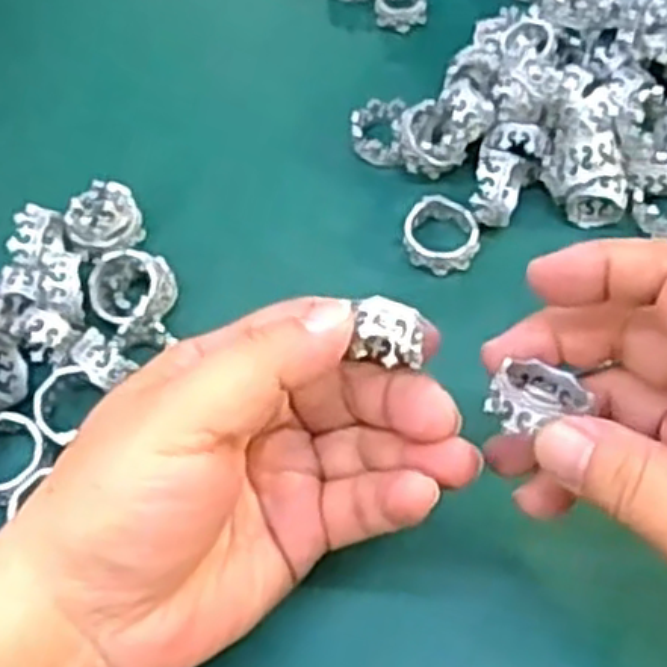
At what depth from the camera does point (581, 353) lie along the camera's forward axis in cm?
26.2

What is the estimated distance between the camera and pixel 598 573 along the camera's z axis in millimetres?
301

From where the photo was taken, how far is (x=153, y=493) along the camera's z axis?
0.231 m

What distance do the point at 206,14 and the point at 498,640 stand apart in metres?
0.300

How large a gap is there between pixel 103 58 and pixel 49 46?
25 millimetres

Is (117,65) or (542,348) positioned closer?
(542,348)

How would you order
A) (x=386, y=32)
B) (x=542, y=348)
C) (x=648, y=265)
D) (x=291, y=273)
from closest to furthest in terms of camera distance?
(x=648, y=265) < (x=542, y=348) < (x=291, y=273) < (x=386, y=32)

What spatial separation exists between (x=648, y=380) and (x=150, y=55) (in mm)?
274

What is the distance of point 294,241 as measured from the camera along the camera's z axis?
1.233 ft

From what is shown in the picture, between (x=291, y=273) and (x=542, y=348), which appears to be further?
(x=291, y=273)

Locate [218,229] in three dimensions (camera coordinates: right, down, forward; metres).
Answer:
(-0.044, -0.040, 0.379)

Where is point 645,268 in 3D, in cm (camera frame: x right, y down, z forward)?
(7.6, -1.6, 23.3)

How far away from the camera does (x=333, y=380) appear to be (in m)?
0.274

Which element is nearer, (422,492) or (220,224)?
(422,492)

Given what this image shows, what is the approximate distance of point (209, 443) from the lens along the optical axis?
9.38 inches

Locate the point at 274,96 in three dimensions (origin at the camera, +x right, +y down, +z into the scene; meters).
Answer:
(-0.025, -0.101, 0.415)

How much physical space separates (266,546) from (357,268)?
13.4 cm

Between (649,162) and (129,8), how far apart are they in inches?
9.58

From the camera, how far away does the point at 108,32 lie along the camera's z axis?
1.438ft

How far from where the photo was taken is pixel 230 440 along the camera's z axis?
24.3 centimetres

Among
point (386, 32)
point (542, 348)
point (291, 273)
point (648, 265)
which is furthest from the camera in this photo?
point (386, 32)

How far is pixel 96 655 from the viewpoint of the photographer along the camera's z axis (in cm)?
24.4
